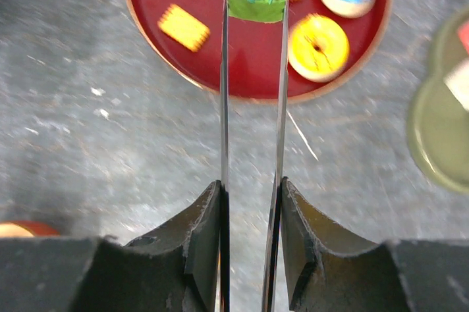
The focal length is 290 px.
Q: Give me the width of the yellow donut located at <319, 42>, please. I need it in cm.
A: Approximately 7.1 centimetres
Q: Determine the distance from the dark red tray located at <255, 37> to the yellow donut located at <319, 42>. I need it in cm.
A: Approximately 7.3 centimetres
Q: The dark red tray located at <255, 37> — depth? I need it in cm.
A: Approximately 32.8 centimetres
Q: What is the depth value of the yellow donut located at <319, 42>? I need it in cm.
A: Approximately 31.0 centimetres
